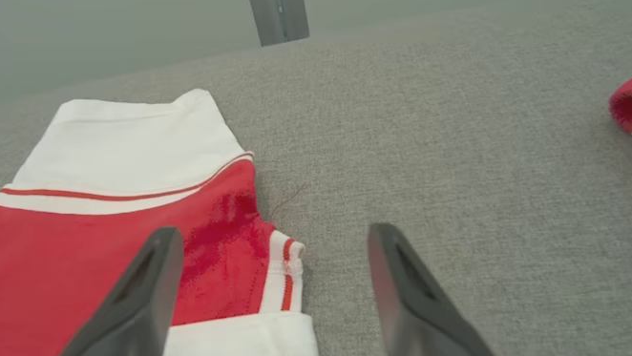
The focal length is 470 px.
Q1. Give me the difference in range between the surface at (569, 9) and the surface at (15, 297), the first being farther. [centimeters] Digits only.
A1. 15.4

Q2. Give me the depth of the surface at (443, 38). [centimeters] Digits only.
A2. 34.3

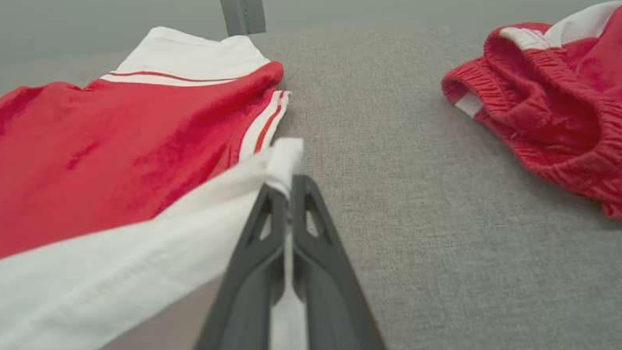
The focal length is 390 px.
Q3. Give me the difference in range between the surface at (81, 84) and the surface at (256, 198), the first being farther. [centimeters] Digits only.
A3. 25.1

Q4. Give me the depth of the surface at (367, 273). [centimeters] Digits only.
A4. 19.0

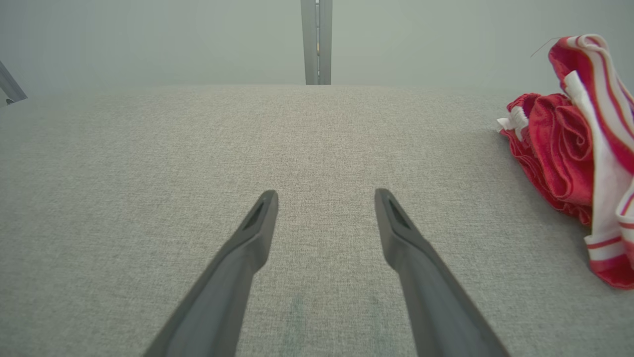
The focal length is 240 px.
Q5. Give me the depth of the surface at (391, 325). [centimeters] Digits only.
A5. 14.2

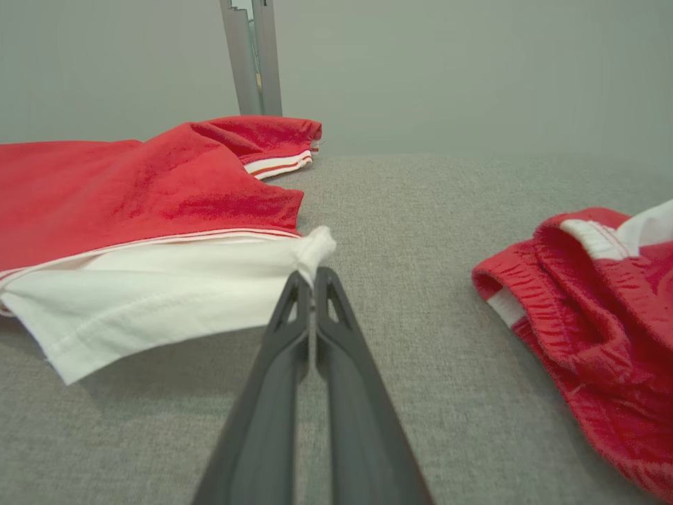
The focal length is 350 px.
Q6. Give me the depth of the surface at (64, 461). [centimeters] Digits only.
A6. 12.5

